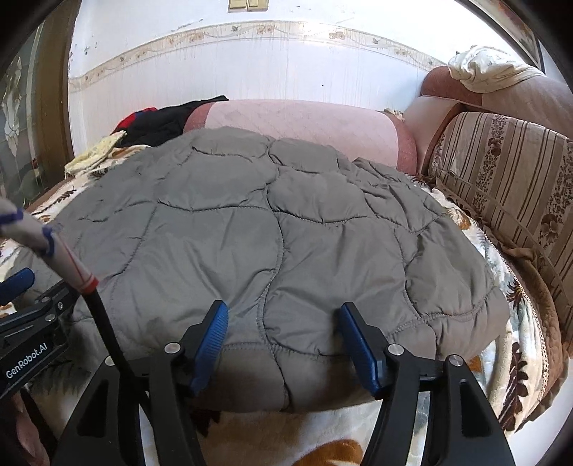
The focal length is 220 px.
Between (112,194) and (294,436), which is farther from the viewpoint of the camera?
(112,194)

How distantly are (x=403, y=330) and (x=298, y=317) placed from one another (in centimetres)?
6.2

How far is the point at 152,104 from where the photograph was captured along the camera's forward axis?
2.404ft

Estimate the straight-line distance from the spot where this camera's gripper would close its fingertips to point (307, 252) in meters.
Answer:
0.037

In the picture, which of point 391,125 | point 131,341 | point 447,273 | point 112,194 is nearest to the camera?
point 131,341

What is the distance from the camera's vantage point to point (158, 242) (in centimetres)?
12.3

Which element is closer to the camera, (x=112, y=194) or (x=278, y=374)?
(x=278, y=374)

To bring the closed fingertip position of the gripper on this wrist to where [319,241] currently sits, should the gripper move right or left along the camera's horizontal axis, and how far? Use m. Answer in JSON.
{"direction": "right", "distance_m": 0.023}

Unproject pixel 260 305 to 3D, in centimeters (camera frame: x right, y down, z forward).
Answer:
(-1.2, 3.1, 11.5)

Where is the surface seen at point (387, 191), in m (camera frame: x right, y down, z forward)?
(0.118, -0.064, 0.225)

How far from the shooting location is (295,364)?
0.101 m

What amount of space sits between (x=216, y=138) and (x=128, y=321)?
0.220 metres

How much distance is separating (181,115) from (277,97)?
39.4cm

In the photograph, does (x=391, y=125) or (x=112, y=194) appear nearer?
(x=112, y=194)

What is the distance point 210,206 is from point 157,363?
111 millimetres

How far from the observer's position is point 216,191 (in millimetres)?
158

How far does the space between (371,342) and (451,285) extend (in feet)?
0.317

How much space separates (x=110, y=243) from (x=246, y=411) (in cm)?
14.0

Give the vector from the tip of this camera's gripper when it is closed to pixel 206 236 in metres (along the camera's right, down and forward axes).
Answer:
(-0.049, -0.044, 0.001)

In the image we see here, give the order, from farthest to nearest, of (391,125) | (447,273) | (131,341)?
(391,125)
(447,273)
(131,341)

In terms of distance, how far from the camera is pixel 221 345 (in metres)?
0.102

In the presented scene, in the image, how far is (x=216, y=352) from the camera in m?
0.086

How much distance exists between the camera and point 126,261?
0.113 meters

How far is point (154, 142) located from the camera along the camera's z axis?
0.625 metres

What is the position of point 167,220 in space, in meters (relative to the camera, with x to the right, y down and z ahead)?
(-0.079, -0.019, 0.135)

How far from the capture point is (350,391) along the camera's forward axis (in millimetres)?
99

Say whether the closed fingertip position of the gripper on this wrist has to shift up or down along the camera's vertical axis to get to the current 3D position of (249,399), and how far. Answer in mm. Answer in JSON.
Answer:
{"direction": "down", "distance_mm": 43}
